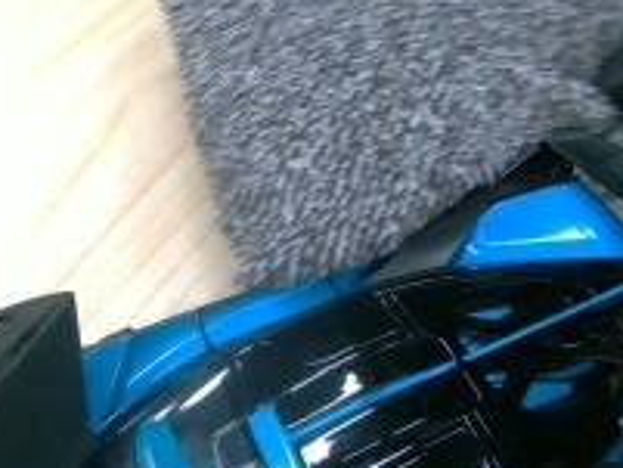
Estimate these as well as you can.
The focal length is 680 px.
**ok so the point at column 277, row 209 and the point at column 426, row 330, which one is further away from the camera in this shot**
The point at column 277, row 209 is deeper.

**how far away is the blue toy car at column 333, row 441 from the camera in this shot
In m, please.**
I'd estimate 0.088 metres.

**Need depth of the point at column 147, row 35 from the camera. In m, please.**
About 0.192 metres from the camera.

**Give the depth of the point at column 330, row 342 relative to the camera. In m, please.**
It's about 0.099 metres away.

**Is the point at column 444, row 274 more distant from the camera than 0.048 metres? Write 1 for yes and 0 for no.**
1

